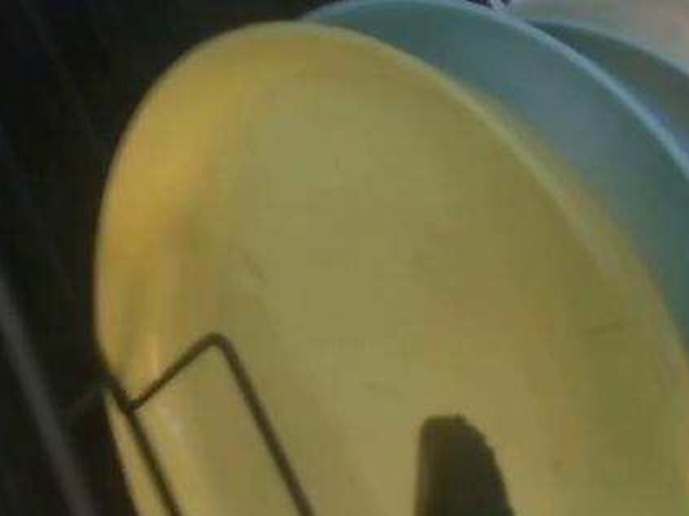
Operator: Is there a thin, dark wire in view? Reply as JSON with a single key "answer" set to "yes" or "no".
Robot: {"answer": "yes"}
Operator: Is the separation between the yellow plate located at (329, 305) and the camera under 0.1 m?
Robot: No
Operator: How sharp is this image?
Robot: Soft and somewhat blurry
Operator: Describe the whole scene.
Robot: A large yellow plate fills most of the view, with pale blue-green dishware behind it at the upper right. A bent dark wire, like part of a dish rack, crosses in front of the plate at the lower left, and a dark rounded shape pokes up from the bottom edge. The area on the left is very dark.
